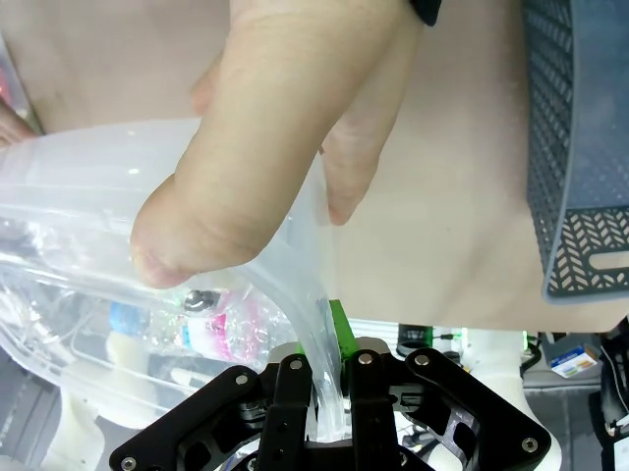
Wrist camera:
(1) At what distance from the camera does point x=533, y=285 appear?
Solution: Somewhere near 43.4cm.
(2) Next: point x=285, y=374 or point x=591, y=360, which is closer to the camera?
Solution: Pretty sure it's point x=285, y=374.
(3) Report the depth value at point x=354, y=273.
Solution: The camera is 48.9cm from point x=354, y=273.
(4) Report the depth value at point x=560, y=368.
Solution: About 136.3cm.
(5) What is the true 3D distance from point x=354, y=273 to point x=533, y=285?
Solution: ~25.9cm
(6) Can you measure point x=494, y=105 to point x=591, y=360?
Solution: I get 165.4cm.
(7) Point x=285, y=374 from point x=526, y=128, distance?
Solution: Around 31.9cm, point to point.
